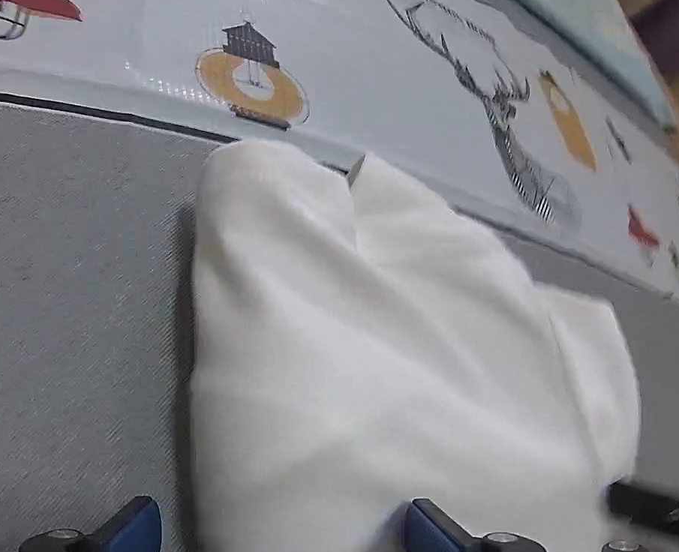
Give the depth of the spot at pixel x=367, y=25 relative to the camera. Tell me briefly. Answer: Around 35.1 cm.
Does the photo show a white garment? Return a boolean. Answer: true
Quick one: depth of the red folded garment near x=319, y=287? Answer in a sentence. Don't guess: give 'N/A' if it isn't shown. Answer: N/A
